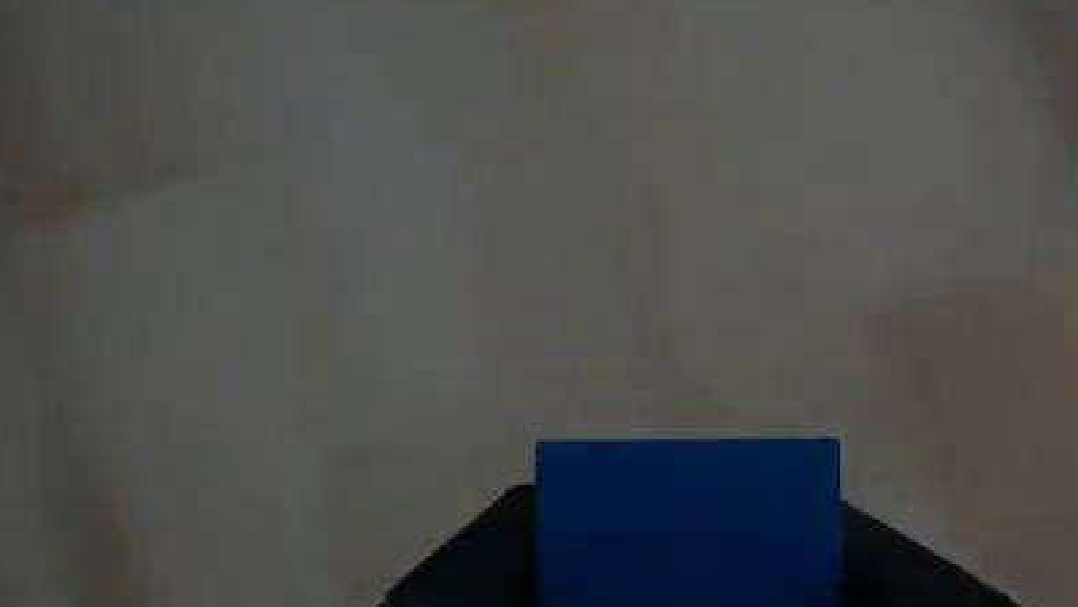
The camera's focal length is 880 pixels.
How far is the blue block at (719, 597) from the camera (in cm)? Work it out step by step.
Actual size ≈ 2.9 cm
Endpoints: (540, 597), (841, 597)
Apparent size = 841 - 540 = 301 px
Depth = focal length · actual size / apparent size = 880 · 2.9 / 301 = 8.5 cm
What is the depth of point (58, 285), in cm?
20.6
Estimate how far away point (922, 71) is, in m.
0.223
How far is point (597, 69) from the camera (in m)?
0.218
